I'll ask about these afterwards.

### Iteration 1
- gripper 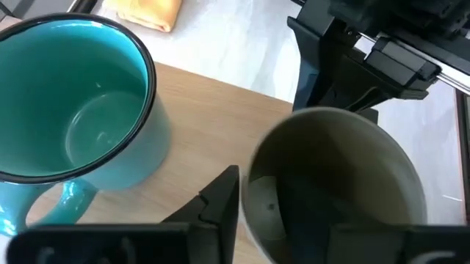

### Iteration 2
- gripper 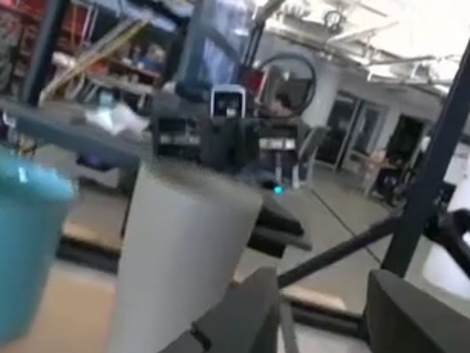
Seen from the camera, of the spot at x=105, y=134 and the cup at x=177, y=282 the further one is the spot at x=105, y=134.
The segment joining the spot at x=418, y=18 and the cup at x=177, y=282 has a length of 515 cm.
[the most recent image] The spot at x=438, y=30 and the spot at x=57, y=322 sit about 520 cm from each other.
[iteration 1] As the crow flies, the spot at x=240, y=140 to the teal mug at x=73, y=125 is 16 cm.
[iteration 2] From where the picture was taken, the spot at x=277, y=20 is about 493 cm away.
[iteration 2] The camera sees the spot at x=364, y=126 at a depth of 457 cm.
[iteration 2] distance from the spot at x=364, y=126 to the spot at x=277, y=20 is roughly 137 cm
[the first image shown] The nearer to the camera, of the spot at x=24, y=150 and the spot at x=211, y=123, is the spot at x=24, y=150.
